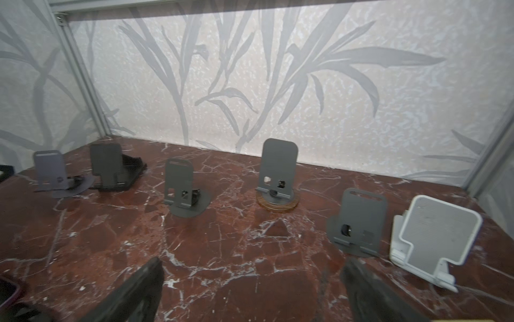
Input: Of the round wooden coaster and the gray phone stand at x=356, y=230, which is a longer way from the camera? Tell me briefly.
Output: The round wooden coaster is more distant.
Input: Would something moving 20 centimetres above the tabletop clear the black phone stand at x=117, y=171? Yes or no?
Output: Yes
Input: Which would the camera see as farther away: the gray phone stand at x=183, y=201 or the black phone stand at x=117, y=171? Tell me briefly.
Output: The black phone stand is deeper.
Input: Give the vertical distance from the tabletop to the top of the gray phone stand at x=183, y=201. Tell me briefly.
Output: Its top is 9.5 centimetres up.
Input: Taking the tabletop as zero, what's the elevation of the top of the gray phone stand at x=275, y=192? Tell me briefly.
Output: Its top is 12.1 centimetres up.
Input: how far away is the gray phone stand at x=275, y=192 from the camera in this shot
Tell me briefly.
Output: The depth is 36.1 centimetres.
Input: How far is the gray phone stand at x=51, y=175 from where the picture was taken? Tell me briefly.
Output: The camera is 39.6 centimetres from the gray phone stand at x=51, y=175.
